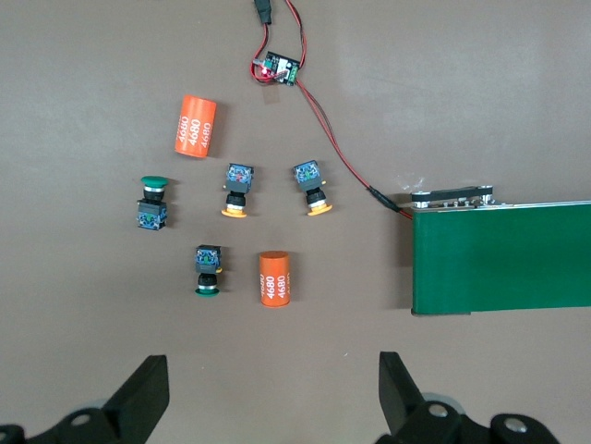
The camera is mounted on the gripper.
### which is bigger, the small circuit board seen at (282,67) or the orange cylinder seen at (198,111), in real life?
Options: the orange cylinder | the small circuit board
the orange cylinder

### Which side of the image should the orange cylinder move toward to become horizontally centred?
Options: left | right
right

